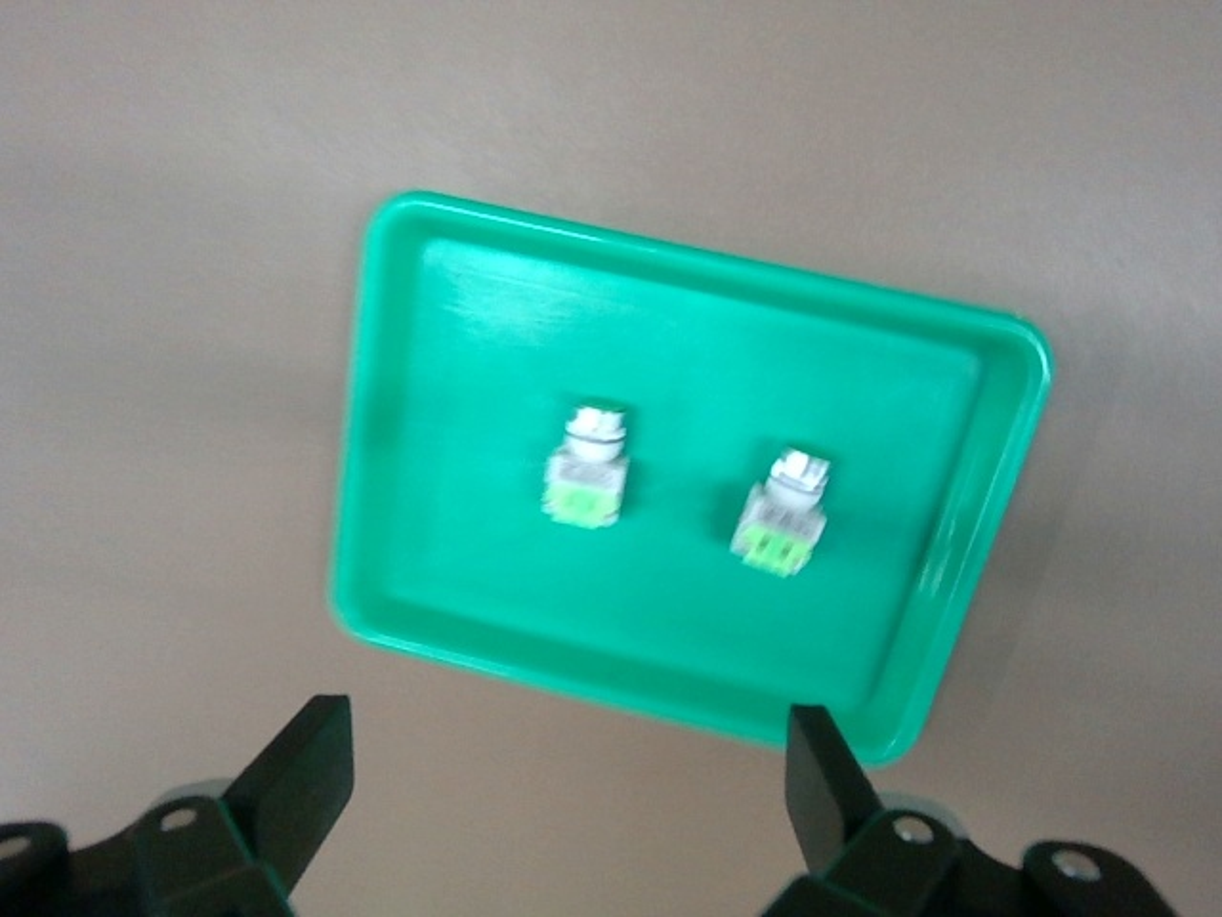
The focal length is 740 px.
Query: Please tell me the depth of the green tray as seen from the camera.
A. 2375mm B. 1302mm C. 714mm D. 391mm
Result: D
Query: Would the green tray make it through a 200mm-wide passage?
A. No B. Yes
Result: A
